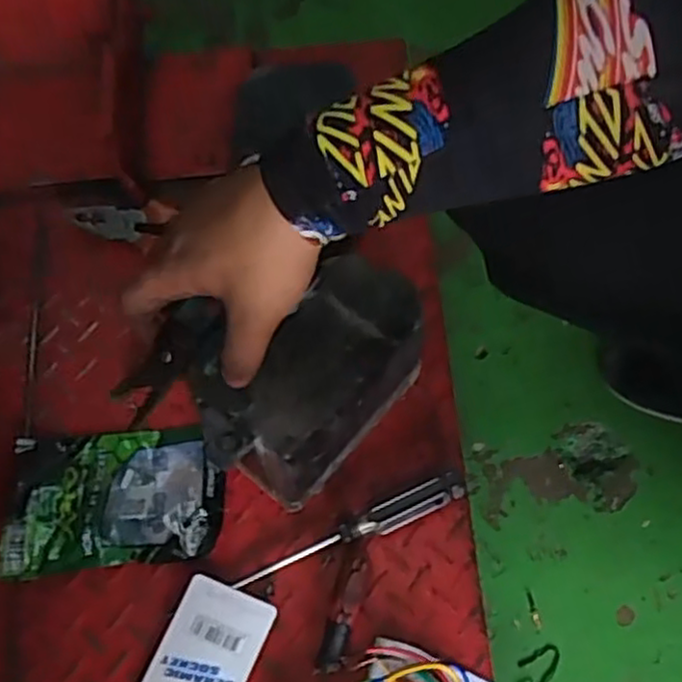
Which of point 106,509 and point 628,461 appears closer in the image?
point 106,509

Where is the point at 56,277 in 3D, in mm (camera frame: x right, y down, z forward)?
(-247, -51, 687)

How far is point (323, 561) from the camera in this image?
0.546 m

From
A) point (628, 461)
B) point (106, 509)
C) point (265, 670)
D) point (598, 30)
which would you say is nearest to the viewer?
point (598, 30)

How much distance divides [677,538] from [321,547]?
14.58 inches

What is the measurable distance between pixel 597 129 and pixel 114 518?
0.439 metres

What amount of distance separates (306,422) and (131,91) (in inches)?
14.31

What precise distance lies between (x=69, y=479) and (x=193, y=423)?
10.2 cm

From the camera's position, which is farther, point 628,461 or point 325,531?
point 628,461

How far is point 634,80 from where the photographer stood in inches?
13.61

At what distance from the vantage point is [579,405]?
0.735m

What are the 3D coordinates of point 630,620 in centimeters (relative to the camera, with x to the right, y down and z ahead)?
(27.5, 26.8, 64.2)

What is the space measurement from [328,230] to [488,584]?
1.434ft

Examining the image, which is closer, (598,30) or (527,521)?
(598,30)

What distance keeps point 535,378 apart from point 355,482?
0.276 m

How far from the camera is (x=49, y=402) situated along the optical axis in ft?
2.101

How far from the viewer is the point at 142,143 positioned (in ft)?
2.236

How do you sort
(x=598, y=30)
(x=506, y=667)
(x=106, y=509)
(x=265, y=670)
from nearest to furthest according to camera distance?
1. (x=598, y=30)
2. (x=265, y=670)
3. (x=106, y=509)
4. (x=506, y=667)

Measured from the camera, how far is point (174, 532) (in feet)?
1.884

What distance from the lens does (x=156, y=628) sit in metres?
0.547

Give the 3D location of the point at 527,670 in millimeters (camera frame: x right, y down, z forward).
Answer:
(173, 308, 633)

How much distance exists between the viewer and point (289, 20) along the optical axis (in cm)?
107.4

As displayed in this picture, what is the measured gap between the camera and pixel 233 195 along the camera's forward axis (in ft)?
1.325
